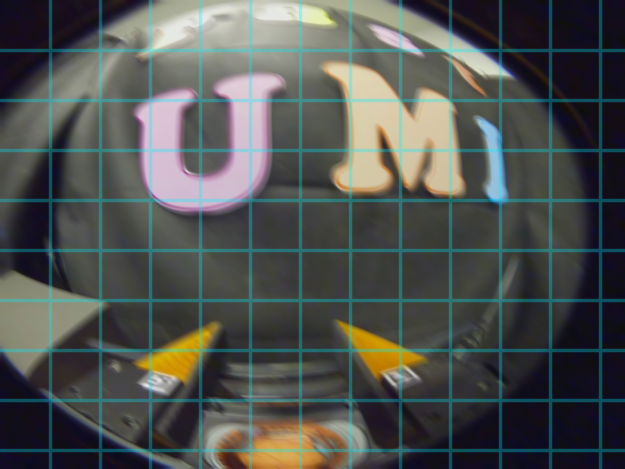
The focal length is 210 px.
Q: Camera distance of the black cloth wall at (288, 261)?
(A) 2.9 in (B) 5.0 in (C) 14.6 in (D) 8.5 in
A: (C) 14.6 in
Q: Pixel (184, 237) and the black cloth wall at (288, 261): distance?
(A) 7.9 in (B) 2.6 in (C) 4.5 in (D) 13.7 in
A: (A) 7.9 in
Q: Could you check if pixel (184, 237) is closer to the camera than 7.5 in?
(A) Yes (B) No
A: (B) No
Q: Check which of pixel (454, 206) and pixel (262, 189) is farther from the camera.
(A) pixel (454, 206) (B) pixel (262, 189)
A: (A) pixel (454, 206)
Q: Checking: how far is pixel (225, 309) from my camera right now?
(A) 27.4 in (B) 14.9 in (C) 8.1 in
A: (B) 14.9 in
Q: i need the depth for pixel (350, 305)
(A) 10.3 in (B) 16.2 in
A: (B) 16.2 in
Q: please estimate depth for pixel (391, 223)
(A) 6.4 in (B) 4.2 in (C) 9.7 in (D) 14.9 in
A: (D) 14.9 in
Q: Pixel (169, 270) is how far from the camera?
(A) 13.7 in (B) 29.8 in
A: (A) 13.7 in
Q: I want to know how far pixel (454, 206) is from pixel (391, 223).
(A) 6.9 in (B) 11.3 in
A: (A) 6.9 in
